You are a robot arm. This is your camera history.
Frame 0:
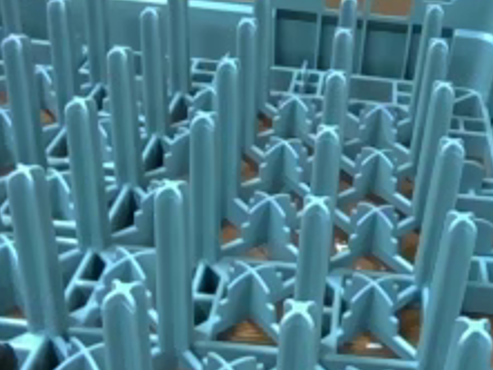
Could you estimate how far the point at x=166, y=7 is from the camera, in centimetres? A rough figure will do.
47

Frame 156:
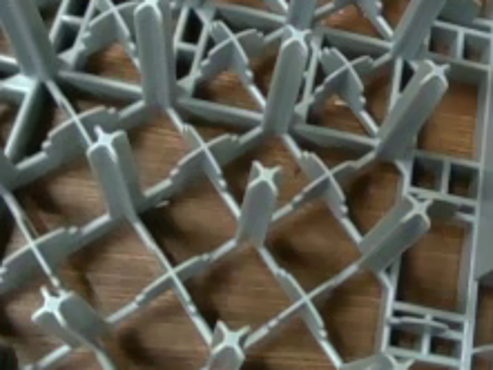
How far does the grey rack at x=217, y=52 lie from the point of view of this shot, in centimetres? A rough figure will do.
32

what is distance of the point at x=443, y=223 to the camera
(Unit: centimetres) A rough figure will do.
33

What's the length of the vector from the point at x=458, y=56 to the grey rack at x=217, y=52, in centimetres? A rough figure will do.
12

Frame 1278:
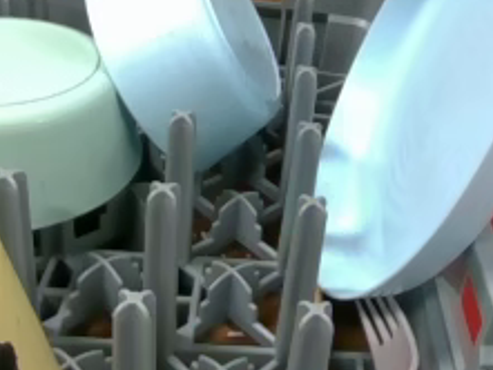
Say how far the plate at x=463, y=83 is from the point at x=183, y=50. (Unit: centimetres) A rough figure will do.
12

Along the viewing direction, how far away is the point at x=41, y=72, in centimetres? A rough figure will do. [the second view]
32

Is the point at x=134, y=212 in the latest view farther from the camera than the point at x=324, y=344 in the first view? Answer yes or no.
yes

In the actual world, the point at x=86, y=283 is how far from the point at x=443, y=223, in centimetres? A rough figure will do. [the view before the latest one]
16

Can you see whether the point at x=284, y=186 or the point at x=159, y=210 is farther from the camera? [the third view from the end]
point at x=284, y=186

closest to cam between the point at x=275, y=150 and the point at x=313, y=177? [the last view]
point at x=313, y=177

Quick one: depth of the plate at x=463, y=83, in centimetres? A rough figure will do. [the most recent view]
29

